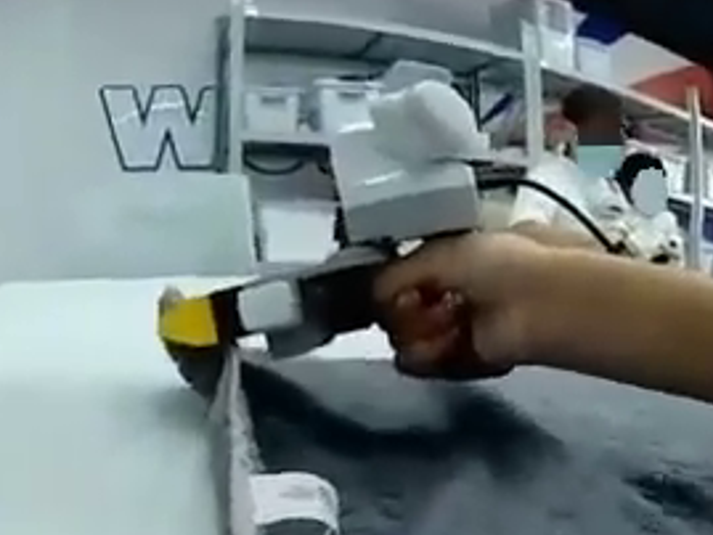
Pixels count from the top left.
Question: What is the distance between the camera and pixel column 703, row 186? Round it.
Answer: 132 in

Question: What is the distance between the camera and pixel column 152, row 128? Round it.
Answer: 106 in

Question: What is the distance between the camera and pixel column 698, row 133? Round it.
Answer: 128 in

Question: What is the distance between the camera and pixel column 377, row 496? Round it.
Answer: 8 in

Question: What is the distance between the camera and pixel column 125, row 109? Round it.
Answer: 104 in

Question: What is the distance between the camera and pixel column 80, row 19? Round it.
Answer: 98 in

